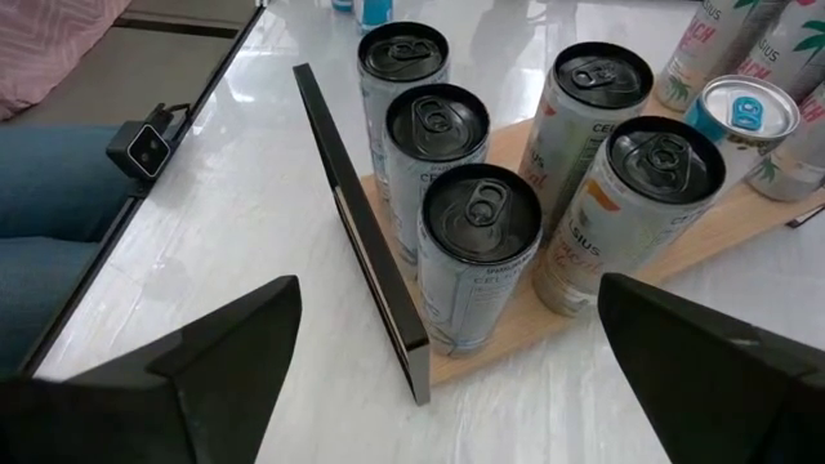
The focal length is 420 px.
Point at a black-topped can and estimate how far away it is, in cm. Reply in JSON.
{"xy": [654, 178], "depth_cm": 19.9}
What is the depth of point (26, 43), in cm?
176.1
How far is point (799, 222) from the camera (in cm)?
40.9
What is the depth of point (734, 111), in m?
0.245
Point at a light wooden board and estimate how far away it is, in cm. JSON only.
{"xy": [745, 214], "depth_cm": 36.1}
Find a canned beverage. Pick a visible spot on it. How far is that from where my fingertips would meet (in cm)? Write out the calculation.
Where the fingertips would meet: pixel (452, 304), depth: about 10.9 cm
Canned beverage: pixel (480, 218), depth: about 18.9 cm
Ahead = object depth - fingertip depth = 18.9 - 10.9 = 8.0 cm
Right of the fingertips: about 2.0 cm
Down from the fingertips: about -2.5 cm
Distance = sqrt(ahead^2 + right^2 + down^2) = sqrt(8.0^2 + 2.0^2 + (-2.5)^2) = 8.6 cm
